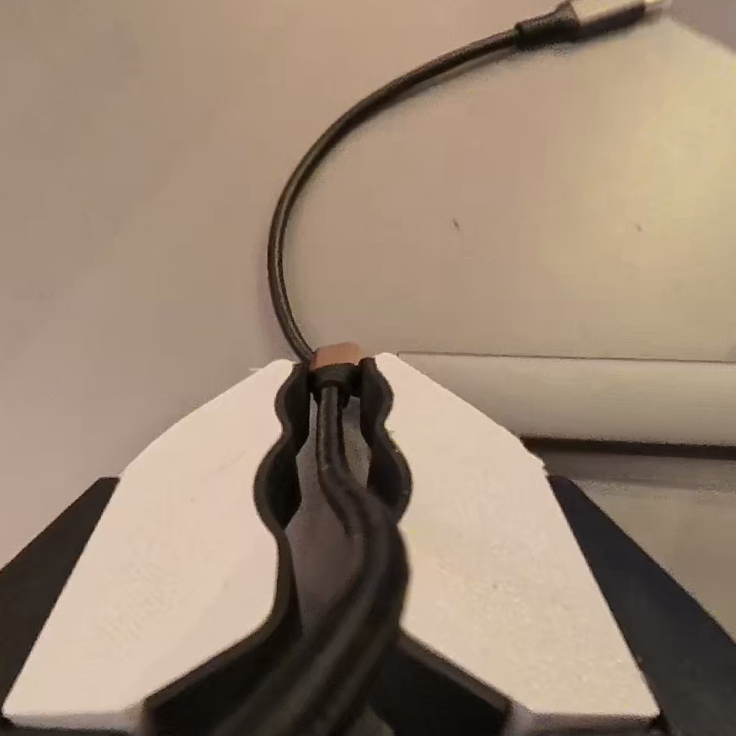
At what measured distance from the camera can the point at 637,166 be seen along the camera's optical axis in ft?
0.599

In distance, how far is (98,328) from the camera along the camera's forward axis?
0.538 feet

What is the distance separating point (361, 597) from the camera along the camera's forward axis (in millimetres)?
72

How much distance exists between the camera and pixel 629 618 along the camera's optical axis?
72 millimetres

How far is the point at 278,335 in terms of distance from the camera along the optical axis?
16.4cm

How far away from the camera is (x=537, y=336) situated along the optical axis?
0.165 m

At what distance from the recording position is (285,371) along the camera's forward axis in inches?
4.65

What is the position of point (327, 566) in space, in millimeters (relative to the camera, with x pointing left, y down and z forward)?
(10, 47, 144)

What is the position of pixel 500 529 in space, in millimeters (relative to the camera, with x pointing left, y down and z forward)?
(-17, 22, 84)

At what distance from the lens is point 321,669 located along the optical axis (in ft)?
0.204

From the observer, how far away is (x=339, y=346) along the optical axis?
0.141m

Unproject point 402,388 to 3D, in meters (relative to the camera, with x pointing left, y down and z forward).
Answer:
(-0.006, 0.004, 0.114)

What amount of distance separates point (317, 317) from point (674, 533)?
3.98 inches
